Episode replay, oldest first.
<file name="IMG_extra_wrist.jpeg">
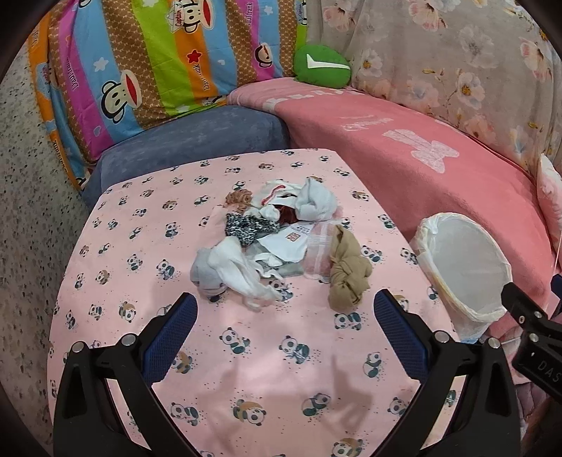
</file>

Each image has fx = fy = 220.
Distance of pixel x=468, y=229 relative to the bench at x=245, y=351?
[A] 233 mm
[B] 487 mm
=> [B]
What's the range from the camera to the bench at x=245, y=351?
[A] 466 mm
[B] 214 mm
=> [B]
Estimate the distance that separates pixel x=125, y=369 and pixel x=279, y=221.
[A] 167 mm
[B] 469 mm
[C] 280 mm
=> [C]
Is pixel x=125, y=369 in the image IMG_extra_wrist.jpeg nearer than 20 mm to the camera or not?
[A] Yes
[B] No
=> [B]
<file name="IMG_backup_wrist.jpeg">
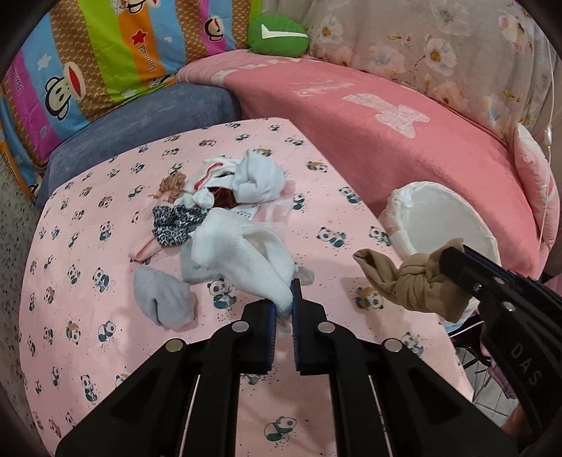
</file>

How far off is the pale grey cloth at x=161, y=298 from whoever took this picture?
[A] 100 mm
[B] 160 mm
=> [B]
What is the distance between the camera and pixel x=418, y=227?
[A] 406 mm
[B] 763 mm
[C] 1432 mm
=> [A]
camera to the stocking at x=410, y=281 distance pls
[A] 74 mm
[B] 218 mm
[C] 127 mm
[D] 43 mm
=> [C]
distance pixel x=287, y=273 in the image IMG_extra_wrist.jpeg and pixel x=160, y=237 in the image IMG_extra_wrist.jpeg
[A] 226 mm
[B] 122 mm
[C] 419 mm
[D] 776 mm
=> [A]
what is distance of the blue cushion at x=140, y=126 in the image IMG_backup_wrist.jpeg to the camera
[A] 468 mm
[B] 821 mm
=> [A]
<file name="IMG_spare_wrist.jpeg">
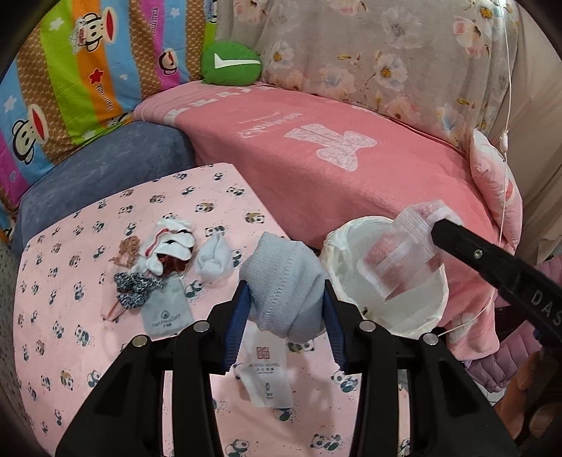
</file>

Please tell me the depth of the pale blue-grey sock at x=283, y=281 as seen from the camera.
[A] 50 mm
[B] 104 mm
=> [B]
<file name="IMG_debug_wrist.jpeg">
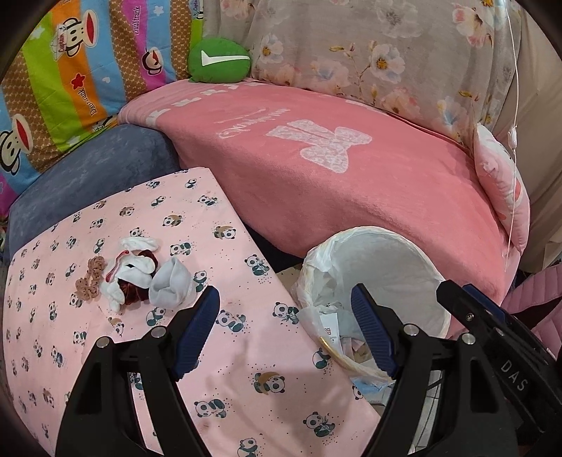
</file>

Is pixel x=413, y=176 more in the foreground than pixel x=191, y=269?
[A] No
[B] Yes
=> [A]
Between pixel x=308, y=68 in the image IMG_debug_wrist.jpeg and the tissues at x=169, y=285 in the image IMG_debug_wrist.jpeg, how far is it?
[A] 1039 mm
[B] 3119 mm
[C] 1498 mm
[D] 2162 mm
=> [A]
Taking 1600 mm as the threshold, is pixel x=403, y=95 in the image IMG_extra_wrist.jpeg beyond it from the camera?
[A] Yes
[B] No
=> [B]
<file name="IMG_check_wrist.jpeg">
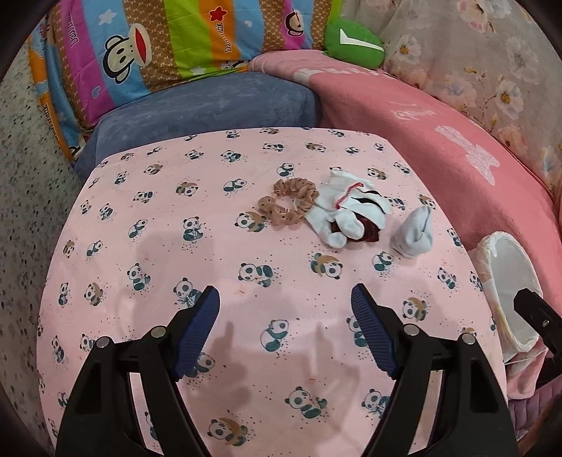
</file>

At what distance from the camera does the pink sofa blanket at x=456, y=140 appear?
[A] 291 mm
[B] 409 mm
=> [B]
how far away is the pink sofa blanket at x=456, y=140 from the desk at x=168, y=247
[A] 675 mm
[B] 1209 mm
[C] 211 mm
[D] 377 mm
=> [A]
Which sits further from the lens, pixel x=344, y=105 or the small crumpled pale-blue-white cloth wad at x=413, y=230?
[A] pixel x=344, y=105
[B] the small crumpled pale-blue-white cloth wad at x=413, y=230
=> [A]
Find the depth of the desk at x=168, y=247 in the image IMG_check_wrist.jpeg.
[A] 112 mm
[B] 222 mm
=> [B]
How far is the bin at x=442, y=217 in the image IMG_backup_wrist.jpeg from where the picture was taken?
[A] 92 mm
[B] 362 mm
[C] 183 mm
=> [B]
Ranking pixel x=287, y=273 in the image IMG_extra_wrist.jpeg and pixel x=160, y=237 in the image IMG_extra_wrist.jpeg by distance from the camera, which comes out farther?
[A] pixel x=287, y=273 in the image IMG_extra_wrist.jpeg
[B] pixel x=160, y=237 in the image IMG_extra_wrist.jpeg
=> [B]
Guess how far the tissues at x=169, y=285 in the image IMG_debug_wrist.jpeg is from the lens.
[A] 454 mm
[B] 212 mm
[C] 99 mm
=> [B]
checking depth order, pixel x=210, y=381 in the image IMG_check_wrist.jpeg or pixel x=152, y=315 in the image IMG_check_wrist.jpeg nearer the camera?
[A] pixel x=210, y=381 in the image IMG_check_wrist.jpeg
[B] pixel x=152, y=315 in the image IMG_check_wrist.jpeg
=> [A]
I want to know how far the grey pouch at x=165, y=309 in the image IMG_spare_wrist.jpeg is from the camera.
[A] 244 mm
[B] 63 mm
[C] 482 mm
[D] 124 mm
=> [A]
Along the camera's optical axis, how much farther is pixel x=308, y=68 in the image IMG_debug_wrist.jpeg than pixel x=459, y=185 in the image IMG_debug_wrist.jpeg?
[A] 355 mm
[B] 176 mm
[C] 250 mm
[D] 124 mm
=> [A]
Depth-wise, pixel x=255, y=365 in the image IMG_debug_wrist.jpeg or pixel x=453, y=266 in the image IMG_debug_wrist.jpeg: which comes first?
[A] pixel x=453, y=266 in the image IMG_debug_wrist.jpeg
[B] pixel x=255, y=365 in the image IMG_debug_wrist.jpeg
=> [B]
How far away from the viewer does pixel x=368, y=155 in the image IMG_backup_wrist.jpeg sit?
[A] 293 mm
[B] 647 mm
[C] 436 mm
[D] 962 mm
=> [C]
